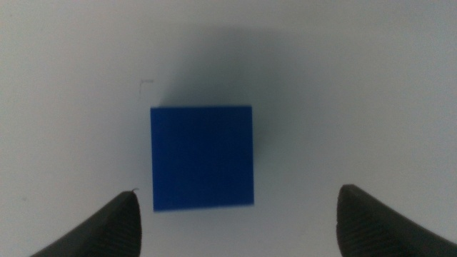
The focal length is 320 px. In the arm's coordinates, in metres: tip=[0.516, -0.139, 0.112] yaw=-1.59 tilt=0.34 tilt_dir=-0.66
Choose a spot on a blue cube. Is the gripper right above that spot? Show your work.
Blue cube: pixel (202, 135)
Spot straight below the gripper: (212, 174)
Offset right in the picture ≈ -0.004 m
Offset up in the picture ≈ 0.022 m
Picture right, in the arm's axes = (cos(yaw), sin(yaw)) = (cos(-1.59), sin(-1.59)) = (-0.019, -1.000)
Picture up, in the arm's axes = (-sin(yaw), cos(yaw)) = (1.000, -0.019)
Move = offset right * picture right + offset up * picture up = -0.004 * (-0.019, -1.000) + 0.022 * (1.000, -0.019) = (0.022, 0.004) m
Goal = tip + move = (0.516, -0.139) + (0.022, 0.004) = (0.538, -0.135) m
Length of the move = sqrt(0.022^2 + 0.004^2) = 0.022 m
Lined up (within 0.02 m)? 0.022 >= 0.02, so no
